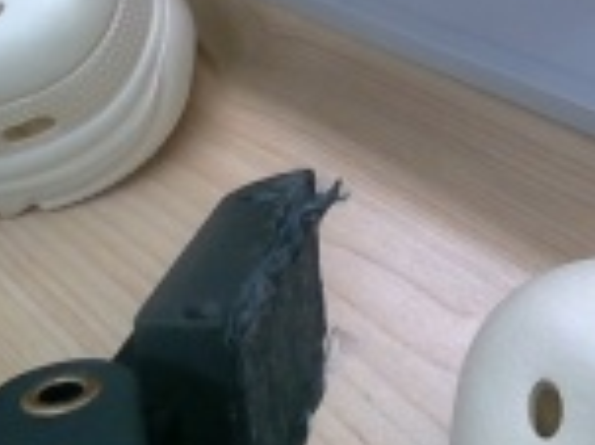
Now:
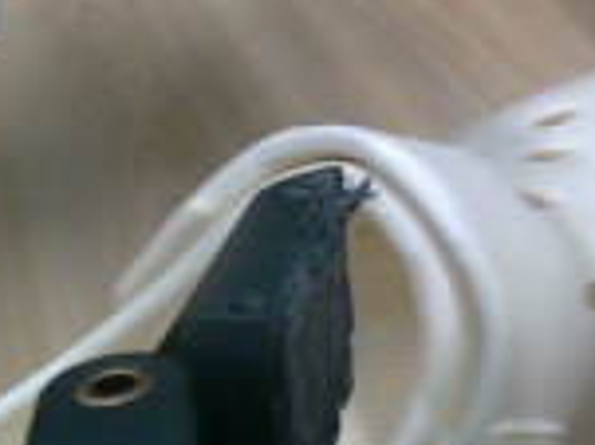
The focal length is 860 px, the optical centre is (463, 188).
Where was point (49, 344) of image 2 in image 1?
out of view
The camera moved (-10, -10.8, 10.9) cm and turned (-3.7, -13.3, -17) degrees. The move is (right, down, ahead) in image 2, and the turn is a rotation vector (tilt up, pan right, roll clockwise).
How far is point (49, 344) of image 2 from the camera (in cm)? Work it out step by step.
Match in image 1: out of view, so can't triangulate
Depth by eye ≈ 25.6 cm
